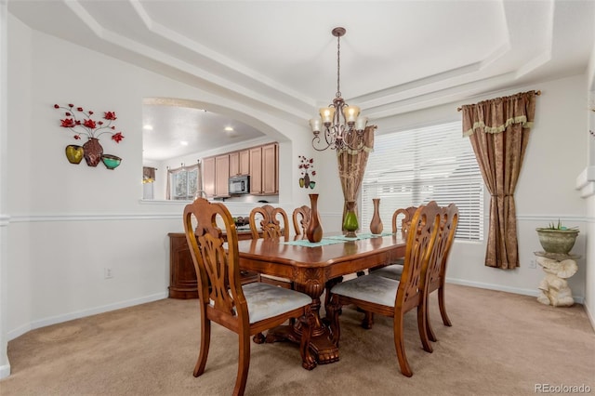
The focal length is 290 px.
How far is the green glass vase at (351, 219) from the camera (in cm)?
264.1
